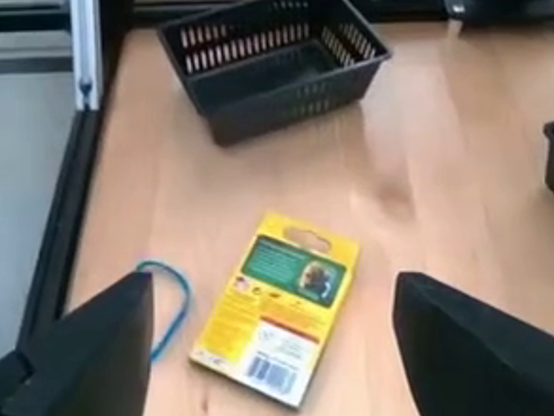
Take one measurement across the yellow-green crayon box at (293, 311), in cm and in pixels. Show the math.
True size ≈ 6.9 cm
Opposite edges: (228, 284), (331, 327)
Size in the image = √((331 - 228)² + (327 - 284)²) = 112 px
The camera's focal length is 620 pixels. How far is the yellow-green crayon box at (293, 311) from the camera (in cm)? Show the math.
Depth = focal length · true size / size in the image = 620 · 6.9 / 112 = 38.2 cm
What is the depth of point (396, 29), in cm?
55.5
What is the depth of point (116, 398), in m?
0.082
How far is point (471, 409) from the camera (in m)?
0.080
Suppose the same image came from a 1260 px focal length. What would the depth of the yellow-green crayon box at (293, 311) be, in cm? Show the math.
Depth = focal length · true size / size in the image = 1260 · 6.9 / 112 = 77.6 cm
